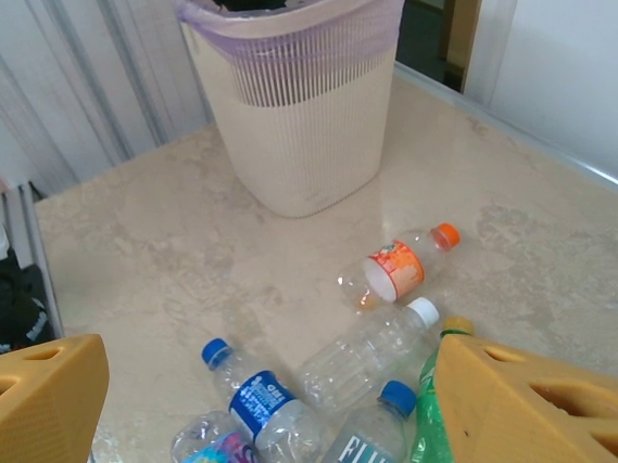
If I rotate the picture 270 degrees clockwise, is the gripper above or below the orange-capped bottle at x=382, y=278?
below

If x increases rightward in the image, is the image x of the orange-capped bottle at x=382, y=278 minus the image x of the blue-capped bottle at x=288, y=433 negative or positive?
positive

